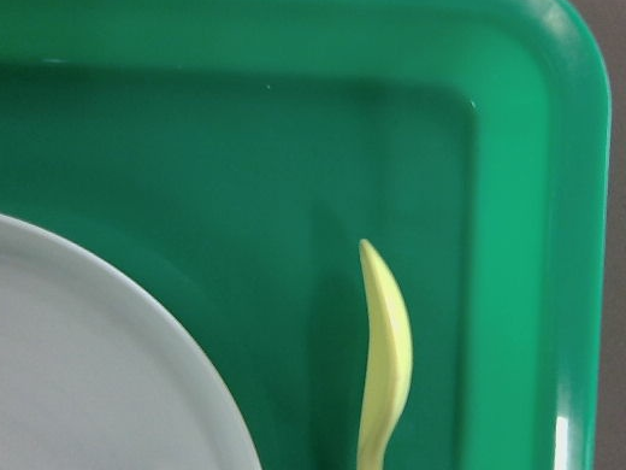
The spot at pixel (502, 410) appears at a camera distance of 15.5 centimeters.
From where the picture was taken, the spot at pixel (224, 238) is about 16.3 centimeters away.
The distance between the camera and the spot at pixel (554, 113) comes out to 13.7 centimeters.
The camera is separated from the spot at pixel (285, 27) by 14.4 centimeters.
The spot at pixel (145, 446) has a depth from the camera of 15.6 centimeters.
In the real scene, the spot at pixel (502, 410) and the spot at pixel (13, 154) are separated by 15.5 centimeters, point to point.
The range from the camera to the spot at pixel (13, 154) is 16.1 centimeters.
